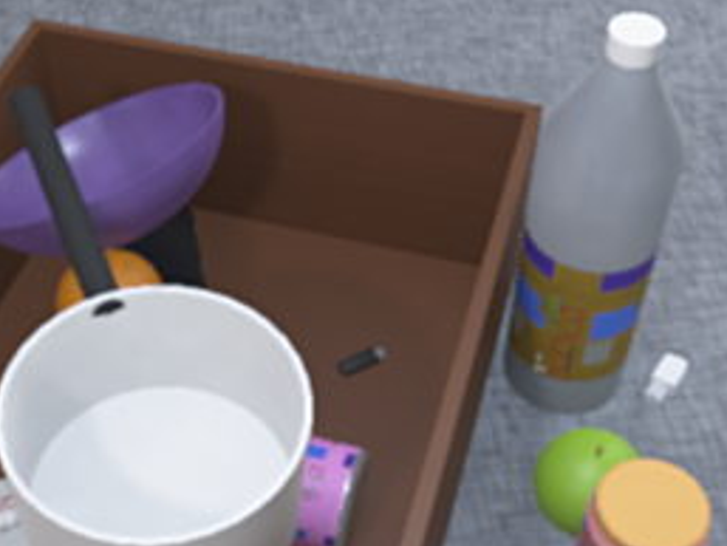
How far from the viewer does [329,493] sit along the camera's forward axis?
0.764 metres

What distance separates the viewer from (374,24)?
3.994 ft

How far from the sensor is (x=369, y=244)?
1.008m

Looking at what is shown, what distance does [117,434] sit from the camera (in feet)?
2.423

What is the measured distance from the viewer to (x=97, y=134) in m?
0.920

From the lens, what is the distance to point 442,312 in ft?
3.149

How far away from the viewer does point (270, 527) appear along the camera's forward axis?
0.639 meters

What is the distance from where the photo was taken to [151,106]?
2.990ft

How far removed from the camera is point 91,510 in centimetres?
70.1
